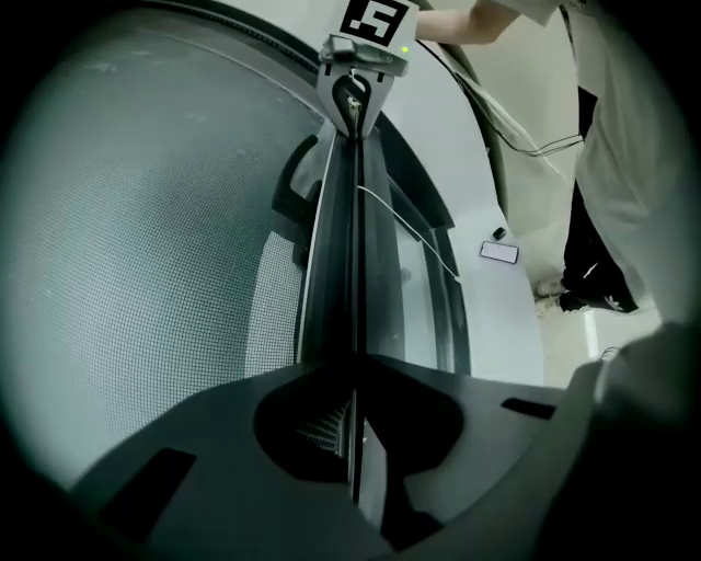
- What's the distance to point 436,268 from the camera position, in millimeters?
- 728 millimeters.
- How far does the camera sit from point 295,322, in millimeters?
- 157 millimeters.
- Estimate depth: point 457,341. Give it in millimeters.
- 606 millimeters.
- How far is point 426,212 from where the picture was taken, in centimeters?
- 71.5 centimeters.
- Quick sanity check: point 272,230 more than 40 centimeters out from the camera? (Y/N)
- N.
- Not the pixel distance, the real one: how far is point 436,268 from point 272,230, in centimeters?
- 74.2 centimeters.
